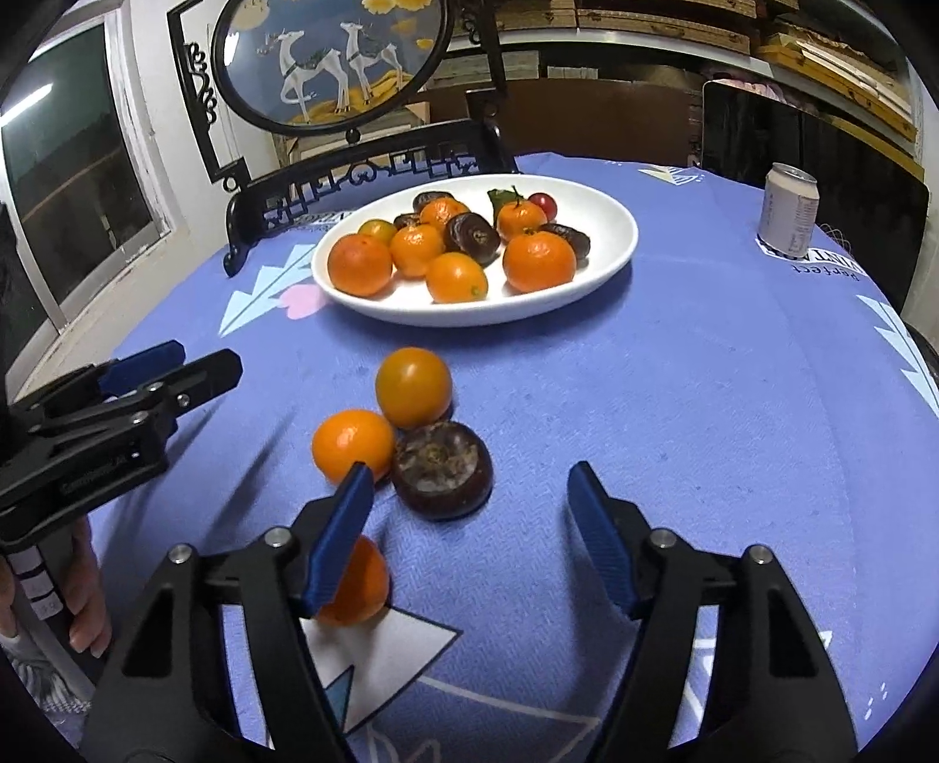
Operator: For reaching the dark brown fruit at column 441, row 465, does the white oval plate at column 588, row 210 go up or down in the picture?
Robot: Down.
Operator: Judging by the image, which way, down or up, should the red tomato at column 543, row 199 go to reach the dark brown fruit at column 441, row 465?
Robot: Down.
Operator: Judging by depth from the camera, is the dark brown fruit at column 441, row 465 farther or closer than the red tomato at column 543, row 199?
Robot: Closer.
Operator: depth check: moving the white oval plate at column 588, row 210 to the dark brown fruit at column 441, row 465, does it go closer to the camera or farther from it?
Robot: Closer.
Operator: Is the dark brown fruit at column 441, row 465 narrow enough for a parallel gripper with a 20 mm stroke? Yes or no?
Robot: No.
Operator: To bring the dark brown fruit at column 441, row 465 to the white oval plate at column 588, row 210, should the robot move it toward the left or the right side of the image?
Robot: Right.
